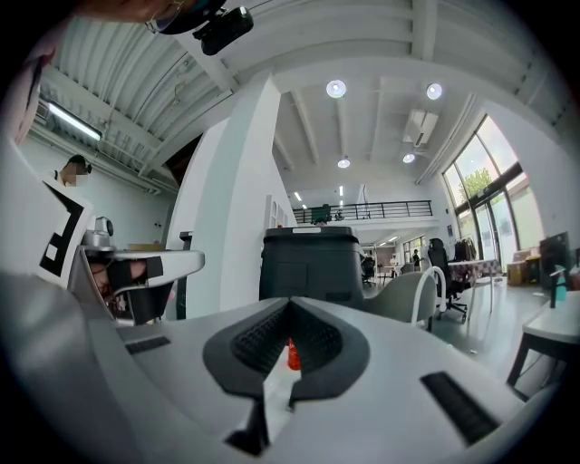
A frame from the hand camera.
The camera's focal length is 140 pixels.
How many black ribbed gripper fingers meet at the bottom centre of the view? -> There are two black gripper fingers.
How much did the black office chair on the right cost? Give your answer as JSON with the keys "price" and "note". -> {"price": null, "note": "The photo can't show what the chair cost."}
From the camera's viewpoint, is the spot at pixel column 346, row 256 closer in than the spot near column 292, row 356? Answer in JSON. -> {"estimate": false}
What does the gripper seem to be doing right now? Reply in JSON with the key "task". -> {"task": "holding or closing around a small red-orange object between its black fingers"}
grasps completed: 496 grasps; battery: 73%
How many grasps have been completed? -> 496 grasps
